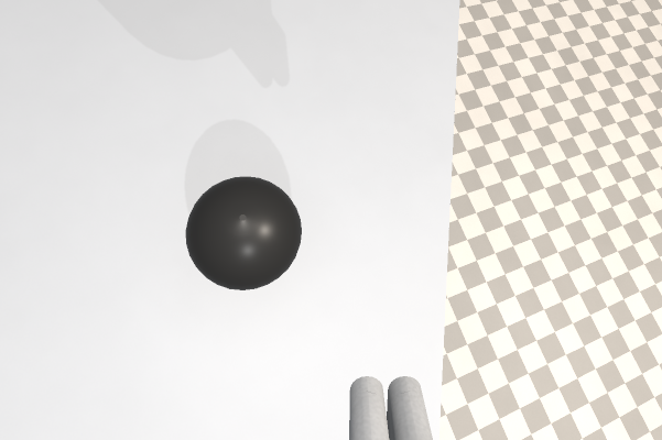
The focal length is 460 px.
The remaining forward travel before the fingers are even with the spot at <429, 383> is 0.125 m.
Aiming the tool tip at the spot at <541, 435> without moving forward requires 0.099 m to the right and 0.127 m down.
In the left-right direction, the ball seen at <243, 233> is displaced from the claw by 0.053 m to the left.
From the end effector fingertips to the spot at <578, 249> it is 0.238 m.
The left/right gap between the gripper fingers and the spot at <429, 383> measures 0.038 m to the right.
The forward distance from the fingertips along the gripper's pointing direction to the ball seen at <243, 233> is 0.108 m.
